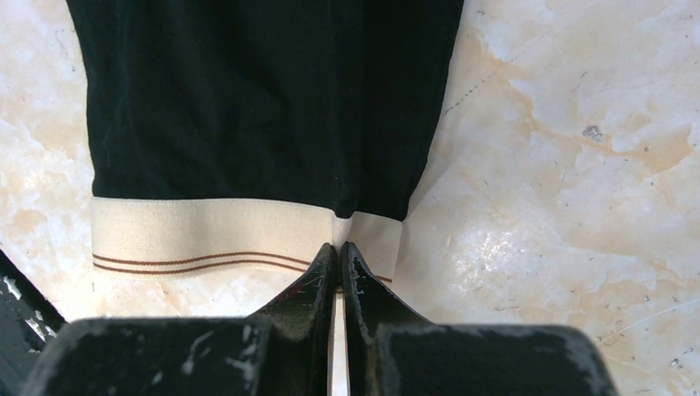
How much distance lies between the surface at (616, 43) and the surface at (78, 364), point to point, in millimeters? 185
How much distance lies between the surface at (380, 321) and the surface at (149, 289), point to point, in millimeters? 171
How much distance lies between the surface at (617, 37) and the surface at (504, 212), point to point, in millimeters? 81
Say whether the surface at (380, 321) is located less than 30 millimeters from the camera that shot this. (Y/N) N
